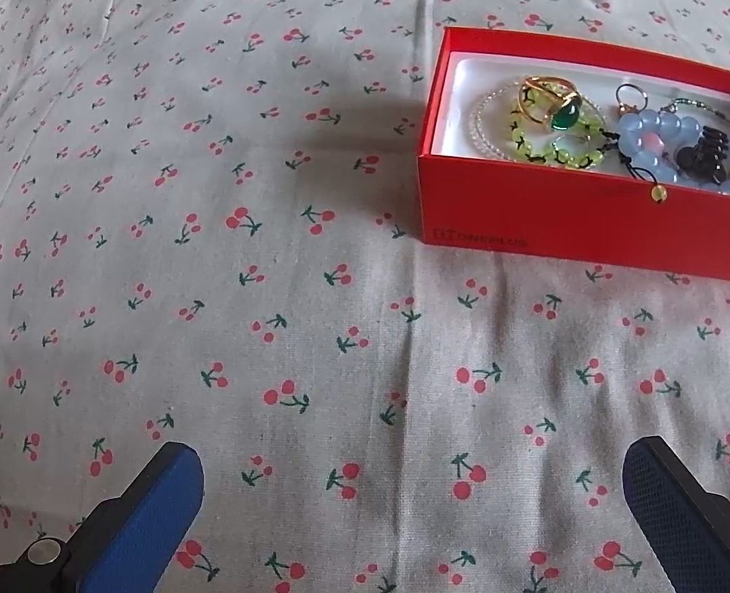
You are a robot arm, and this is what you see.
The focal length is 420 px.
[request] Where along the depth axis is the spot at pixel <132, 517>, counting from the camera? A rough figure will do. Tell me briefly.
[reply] The range from the camera to the spot at pixel <132, 517> is 8 centimeters.
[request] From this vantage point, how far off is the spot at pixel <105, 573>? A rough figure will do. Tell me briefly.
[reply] Along the camera's viewing axis, the spot at pixel <105, 573> is 7 centimeters out.
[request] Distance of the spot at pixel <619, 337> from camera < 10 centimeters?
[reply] Nope.
